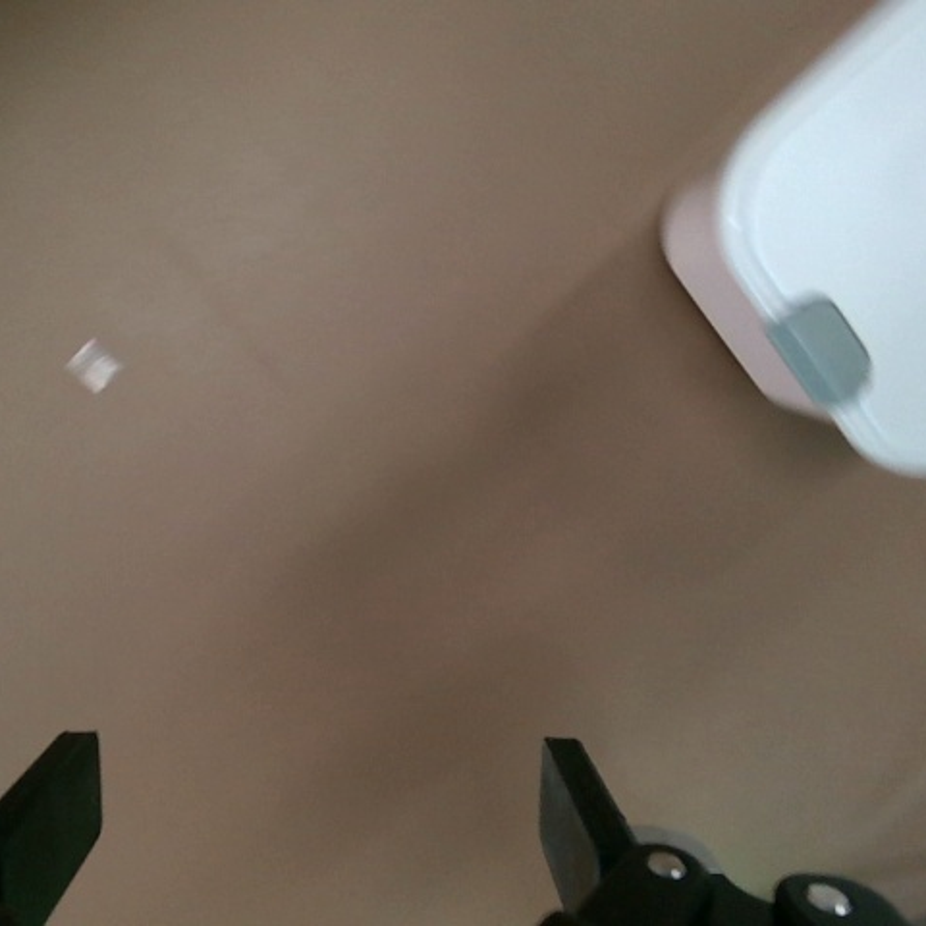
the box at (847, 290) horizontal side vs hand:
right
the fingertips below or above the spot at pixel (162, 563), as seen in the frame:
below
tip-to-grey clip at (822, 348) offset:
right: 0.261 meters, then up: 0.108 meters, then forward: 0.258 meters
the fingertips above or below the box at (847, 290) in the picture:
below
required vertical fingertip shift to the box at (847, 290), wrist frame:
up: 0.139 meters
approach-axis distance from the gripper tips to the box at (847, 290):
0.250 meters
